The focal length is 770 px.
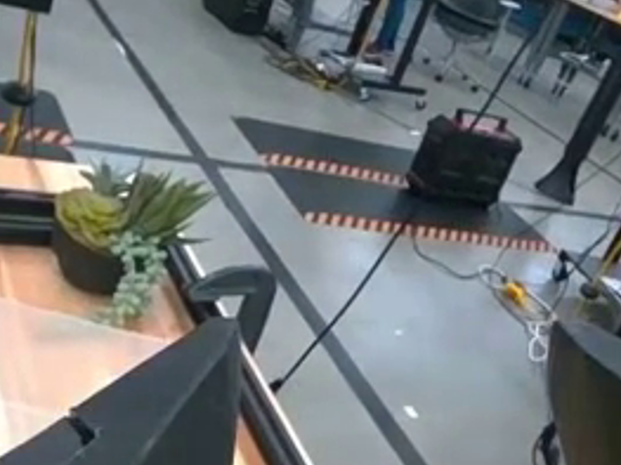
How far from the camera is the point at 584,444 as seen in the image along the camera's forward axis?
0.310 feet

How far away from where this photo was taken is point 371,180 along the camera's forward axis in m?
3.741

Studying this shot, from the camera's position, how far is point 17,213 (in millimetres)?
763

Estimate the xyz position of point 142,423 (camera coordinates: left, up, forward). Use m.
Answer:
(0.016, -0.018, 0.073)

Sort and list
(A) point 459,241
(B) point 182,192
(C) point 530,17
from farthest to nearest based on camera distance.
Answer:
(C) point 530,17
(A) point 459,241
(B) point 182,192

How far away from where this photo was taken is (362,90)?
5.024m

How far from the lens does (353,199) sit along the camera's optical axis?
345.0 centimetres

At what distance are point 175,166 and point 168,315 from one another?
2444 mm

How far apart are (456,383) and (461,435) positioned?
0.257 m

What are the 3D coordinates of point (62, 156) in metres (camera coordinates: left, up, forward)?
(0.904, 0.277, 2.833)

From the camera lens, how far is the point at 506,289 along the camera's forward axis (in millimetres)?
3151

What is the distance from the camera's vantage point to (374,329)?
254.8cm

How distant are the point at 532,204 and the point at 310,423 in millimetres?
2618

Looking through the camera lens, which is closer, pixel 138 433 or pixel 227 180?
pixel 138 433

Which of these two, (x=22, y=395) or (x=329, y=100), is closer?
(x=22, y=395)

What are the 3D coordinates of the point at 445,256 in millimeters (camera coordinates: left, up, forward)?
(-573, -99, 3267)

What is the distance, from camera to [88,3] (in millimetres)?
4597

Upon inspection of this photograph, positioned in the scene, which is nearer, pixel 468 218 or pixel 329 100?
pixel 468 218

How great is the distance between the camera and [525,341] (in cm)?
286.0

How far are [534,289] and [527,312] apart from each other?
0.852 feet

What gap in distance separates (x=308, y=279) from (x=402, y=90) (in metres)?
2.853

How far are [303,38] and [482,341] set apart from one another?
10.026 feet

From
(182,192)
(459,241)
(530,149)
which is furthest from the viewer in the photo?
(530,149)
